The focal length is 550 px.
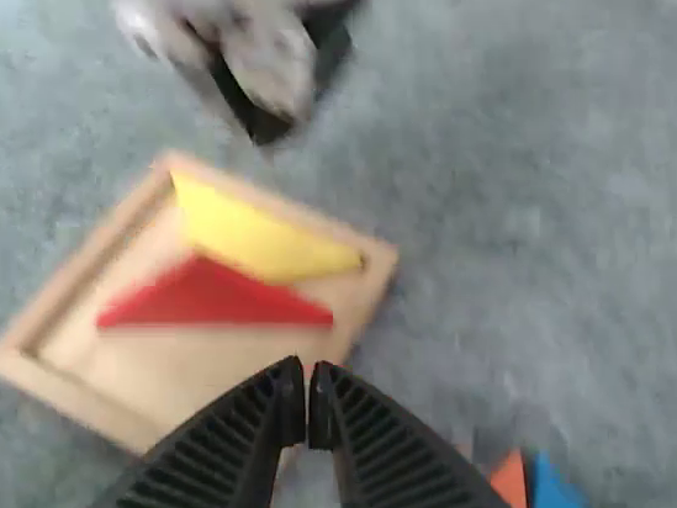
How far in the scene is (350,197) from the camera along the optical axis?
25.5 centimetres

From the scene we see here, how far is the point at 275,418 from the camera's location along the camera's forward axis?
0.360 feet

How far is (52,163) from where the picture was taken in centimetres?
25.8

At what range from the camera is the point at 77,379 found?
21.4 centimetres

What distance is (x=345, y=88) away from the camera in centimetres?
28.4

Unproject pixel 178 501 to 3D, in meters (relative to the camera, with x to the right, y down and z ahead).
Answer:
(-0.023, 0.036, 0.081)

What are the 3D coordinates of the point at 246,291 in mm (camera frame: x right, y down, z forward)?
(-35, 14, 213)

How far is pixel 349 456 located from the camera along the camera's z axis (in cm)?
9.3

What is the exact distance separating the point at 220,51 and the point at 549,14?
21.9 centimetres

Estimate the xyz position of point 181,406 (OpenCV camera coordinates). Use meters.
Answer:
(-0.059, 0.057, 0.209)

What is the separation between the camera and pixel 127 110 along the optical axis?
272mm

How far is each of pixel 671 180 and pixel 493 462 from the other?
163 mm

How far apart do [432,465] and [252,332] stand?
143 millimetres

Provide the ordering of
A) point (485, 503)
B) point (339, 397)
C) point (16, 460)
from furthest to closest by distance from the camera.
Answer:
1. point (16, 460)
2. point (339, 397)
3. point (485, 503)

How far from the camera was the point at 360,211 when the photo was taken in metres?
0.252

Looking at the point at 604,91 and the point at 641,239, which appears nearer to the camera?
the point at 641,239

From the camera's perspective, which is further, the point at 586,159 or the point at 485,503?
the point at 586,159

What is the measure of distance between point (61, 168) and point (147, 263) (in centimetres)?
6.6

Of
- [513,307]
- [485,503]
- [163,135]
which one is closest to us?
[485,503]

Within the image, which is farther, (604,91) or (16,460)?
(604,91)

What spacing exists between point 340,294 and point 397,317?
0.026m

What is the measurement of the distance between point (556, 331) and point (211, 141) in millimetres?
177

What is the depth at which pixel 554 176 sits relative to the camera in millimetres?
264
